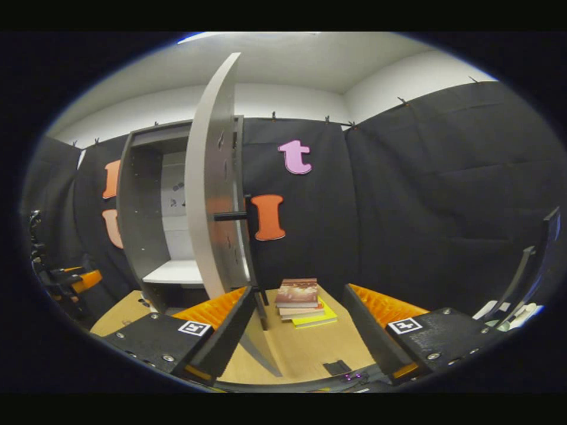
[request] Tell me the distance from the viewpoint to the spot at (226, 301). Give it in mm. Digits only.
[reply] 104
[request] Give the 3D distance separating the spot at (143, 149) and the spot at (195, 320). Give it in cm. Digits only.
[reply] 30
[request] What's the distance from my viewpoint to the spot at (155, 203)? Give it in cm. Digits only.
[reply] 28
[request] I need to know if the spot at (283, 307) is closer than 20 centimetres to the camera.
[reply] No
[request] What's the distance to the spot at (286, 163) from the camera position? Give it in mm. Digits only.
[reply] 531
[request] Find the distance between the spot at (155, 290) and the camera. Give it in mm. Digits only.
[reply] 233
